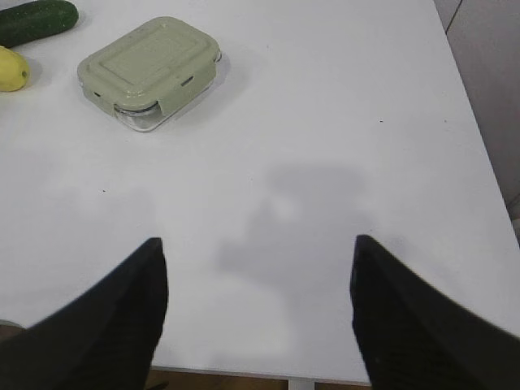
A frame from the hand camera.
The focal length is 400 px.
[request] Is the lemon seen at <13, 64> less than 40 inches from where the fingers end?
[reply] Yes
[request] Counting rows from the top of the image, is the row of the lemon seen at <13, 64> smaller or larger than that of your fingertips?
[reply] Smaller
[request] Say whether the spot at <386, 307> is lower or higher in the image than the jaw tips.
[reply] Lower
